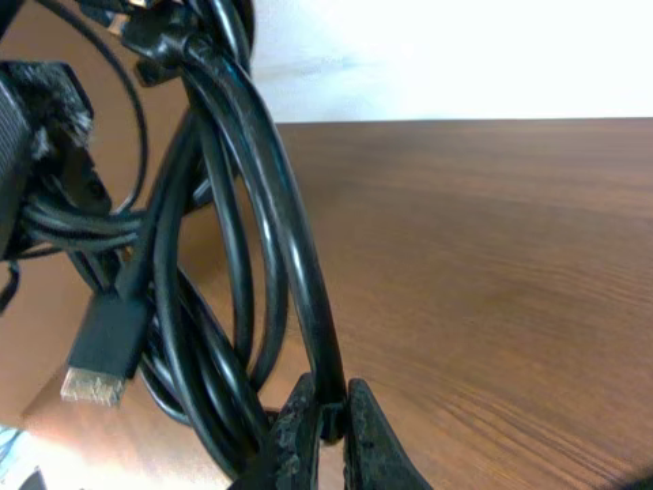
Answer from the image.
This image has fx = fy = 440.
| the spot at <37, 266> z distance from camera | 84 cm |
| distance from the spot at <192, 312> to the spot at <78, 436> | 77 cm |
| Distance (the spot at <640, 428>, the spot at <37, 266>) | 94 cm |
